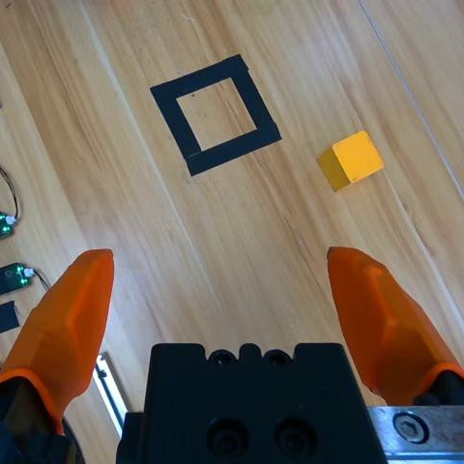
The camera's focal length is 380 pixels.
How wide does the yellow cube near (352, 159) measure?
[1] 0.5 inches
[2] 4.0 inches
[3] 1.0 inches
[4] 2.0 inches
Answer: 4
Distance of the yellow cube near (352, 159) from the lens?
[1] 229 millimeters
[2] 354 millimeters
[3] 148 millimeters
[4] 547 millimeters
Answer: 2
